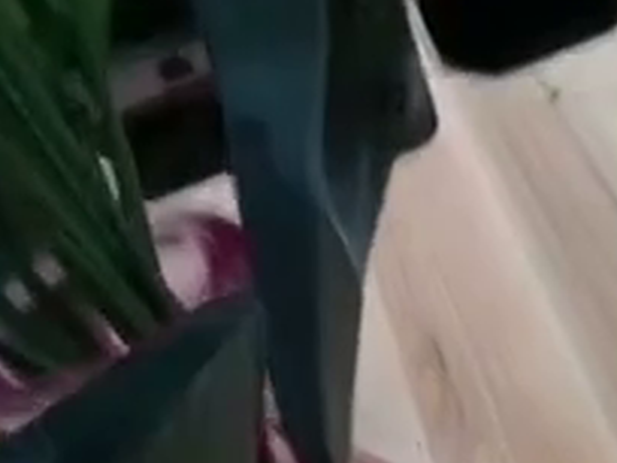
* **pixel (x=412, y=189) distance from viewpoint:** 321 millimetres.
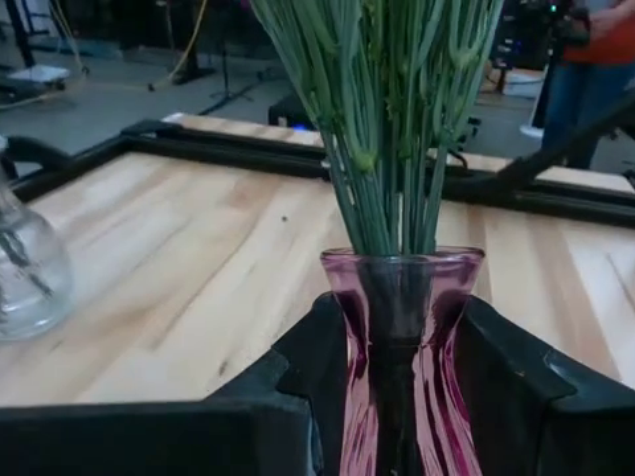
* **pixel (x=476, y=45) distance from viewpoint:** 88 millimetres.
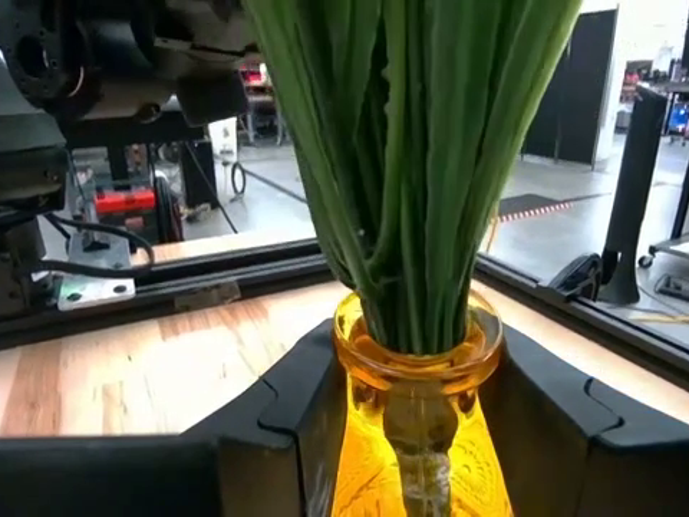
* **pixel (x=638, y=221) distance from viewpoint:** 2175 millimetres.
